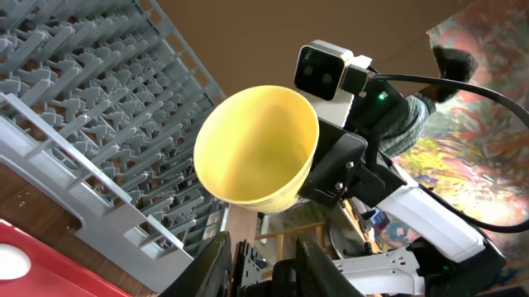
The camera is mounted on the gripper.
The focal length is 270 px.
> Ignoring left-right and up-down, how far ahead of the fingers along the gripper's pointing direction is the red tray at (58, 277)?
13.8 cm
> how far the small yellow cup from gripper fingers
11.1 cm
> Which way, up or down in the wrist camera picture, should the jaws move so they point straight at the red tray?
Down
> Please report the left/right offset of the red tray from the gripper.
23.7 cm left
